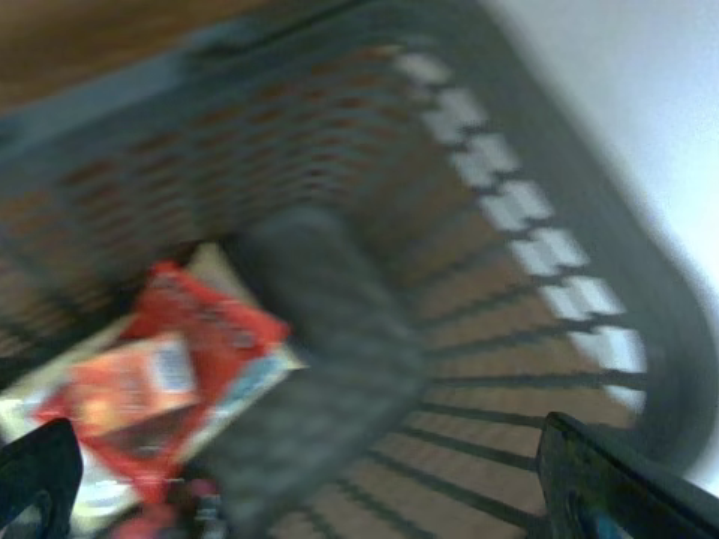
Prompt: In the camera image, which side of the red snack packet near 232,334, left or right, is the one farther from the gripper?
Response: left

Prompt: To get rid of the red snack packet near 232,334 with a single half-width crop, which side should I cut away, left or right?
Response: left

